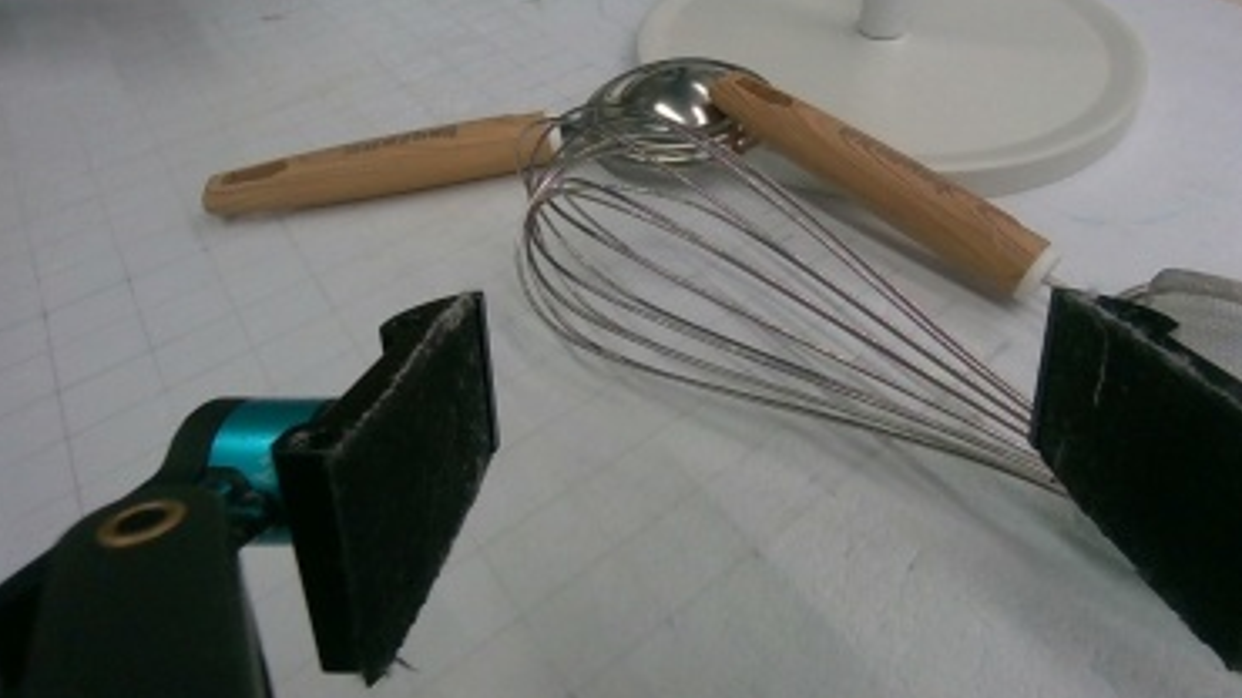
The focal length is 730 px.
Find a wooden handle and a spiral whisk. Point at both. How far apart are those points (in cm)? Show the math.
Wooden handle: at (951, 223), depth ≈ 20.4 cm
Spiral whisk: at (686, 270), depth ≈ 22.7 cm
Gap across the image ≈ 7.5 cm
Depth gap = 22.7 - 20.4 = 2.3 cm
Total distance = √(gap across the image² + depth gap²) = √(7.5² + 2.3²) = 7.8 cm
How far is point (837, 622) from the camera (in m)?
0.15
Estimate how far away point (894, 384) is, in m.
0.19
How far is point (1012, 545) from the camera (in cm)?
16.0
